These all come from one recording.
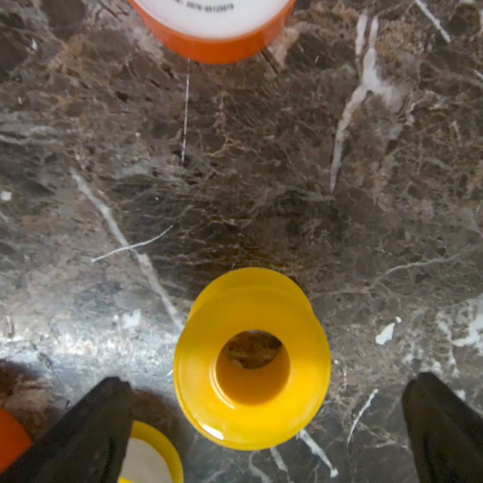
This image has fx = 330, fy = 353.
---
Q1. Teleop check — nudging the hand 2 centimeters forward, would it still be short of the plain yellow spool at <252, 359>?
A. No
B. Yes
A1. B.

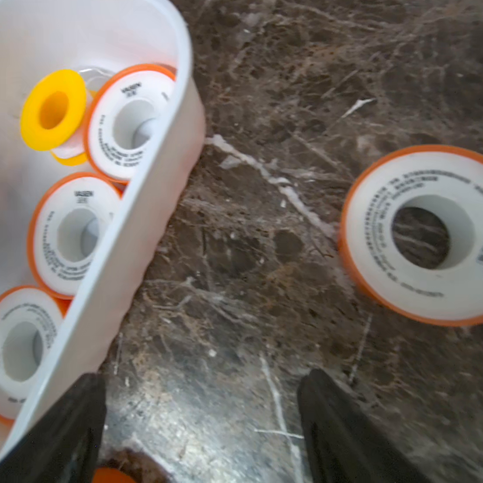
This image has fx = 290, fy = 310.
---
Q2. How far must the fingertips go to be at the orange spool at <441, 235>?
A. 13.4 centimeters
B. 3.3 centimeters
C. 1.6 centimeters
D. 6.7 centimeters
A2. A.

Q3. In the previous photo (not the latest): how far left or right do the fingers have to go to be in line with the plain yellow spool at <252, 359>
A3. left 0.8 centimeters

